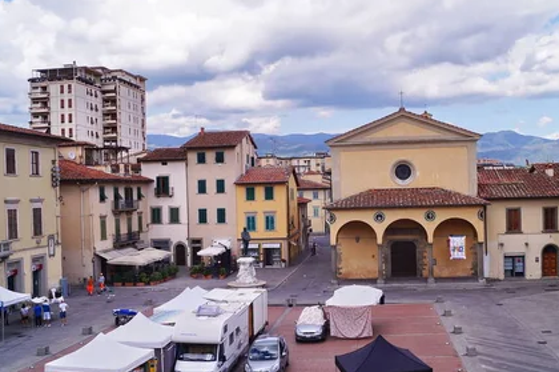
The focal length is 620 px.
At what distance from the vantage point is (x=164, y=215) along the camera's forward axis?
54.2 meters

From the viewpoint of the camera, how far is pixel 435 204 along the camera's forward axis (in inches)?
1624

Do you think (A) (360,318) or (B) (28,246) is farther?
(B) (28,246)

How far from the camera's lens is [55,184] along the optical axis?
1623 inches

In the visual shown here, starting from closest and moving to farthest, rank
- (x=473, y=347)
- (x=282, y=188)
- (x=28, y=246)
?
(x=473, y=347) < (x=28, y=246) < (x=282, y=188)

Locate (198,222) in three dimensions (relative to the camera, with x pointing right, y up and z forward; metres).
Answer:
(-6.82, -3.06, 53.42)

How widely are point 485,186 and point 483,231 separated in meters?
4.13

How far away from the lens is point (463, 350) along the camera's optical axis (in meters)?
24.4

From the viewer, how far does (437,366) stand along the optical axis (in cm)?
2236

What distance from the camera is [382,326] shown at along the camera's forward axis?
29798 mm

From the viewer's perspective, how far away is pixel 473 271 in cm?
4351

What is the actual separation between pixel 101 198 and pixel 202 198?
9.27 m

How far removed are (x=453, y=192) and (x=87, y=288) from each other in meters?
26.4

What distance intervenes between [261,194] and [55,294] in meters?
18.5

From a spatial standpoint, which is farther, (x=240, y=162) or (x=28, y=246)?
(x=240, y=162)

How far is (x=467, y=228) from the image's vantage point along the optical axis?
1700 inches

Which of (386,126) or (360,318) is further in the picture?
(386,126)

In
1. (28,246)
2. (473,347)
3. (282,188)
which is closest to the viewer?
(473,347)

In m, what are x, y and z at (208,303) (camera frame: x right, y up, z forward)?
(-2.72, -4.50, 24.05)

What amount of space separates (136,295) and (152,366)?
21.9 m

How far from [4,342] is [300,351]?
13778 millimetres

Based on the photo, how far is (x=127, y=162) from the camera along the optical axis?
62.1 metres

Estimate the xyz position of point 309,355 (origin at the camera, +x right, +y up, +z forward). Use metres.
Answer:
(1.20, -6.75, 24.74)
